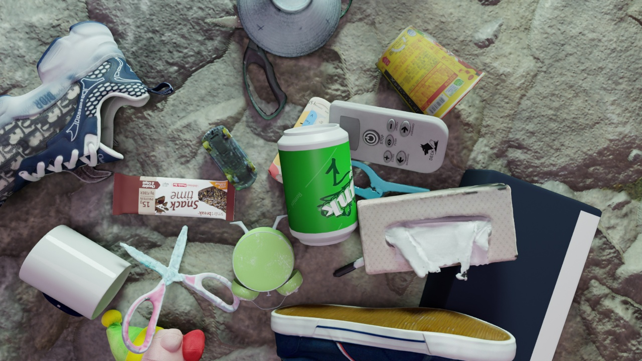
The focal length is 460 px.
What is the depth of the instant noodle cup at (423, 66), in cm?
59.3
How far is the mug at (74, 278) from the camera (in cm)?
57.8
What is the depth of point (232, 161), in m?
0.592
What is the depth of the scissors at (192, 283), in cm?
57.5
